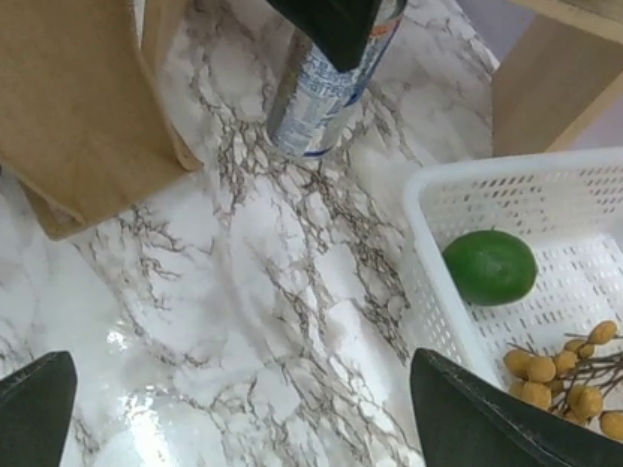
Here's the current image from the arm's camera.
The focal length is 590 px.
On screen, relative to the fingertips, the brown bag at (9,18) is higher.
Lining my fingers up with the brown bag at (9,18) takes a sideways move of 5.0 inches to the left.
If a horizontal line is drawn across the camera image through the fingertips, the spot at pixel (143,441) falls below it.
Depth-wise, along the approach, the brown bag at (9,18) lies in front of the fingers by 8.9 inches.
